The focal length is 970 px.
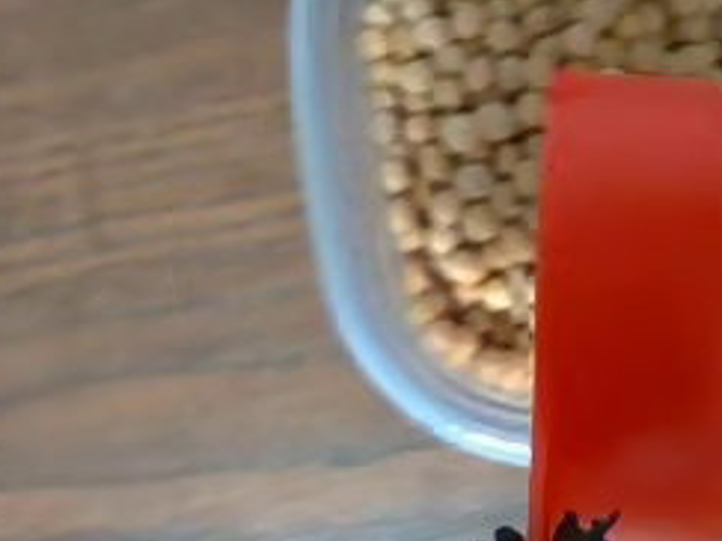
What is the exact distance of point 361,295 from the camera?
165 mm

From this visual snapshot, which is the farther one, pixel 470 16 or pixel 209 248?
pixel 209 248

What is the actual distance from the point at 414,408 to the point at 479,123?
0.05 metres

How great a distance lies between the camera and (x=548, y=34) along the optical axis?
0.586 ft

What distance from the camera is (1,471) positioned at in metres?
0.25

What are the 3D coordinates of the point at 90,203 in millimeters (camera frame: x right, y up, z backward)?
(-64, 16, -249)

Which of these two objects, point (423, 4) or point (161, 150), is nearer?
point (423, 4)

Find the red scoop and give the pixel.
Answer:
[664,304]

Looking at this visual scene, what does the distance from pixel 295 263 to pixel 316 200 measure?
0.07 metres

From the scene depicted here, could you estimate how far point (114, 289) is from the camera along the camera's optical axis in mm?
247

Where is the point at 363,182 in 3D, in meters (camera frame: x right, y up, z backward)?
(0.001, 0.015, -0.173)

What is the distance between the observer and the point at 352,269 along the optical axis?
0.17 meters

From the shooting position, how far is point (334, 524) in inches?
9.33

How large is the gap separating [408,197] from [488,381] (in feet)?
0.12

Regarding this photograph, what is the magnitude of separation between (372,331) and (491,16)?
0.06 m

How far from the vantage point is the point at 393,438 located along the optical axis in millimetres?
236

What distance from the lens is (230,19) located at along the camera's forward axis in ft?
0.81
